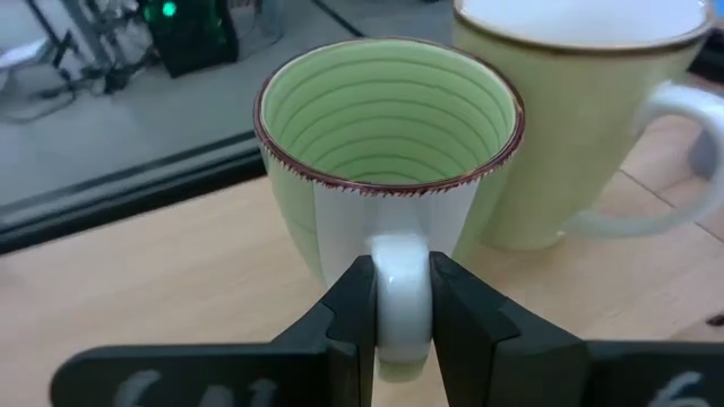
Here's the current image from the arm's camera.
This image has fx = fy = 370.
If a laser pointer's dot moved from the cream mug at (592, 55) to the pale green ceramic mug at (388, 114) on a screen displaying this picture, would it travel right or left?
Answer: left
A bar sliding in from the right side of the image would reach which one last, the cream mug at (592, 55) or the pale green ceramic mug at (388, 114)?
Answer: the pale green ceramic mug
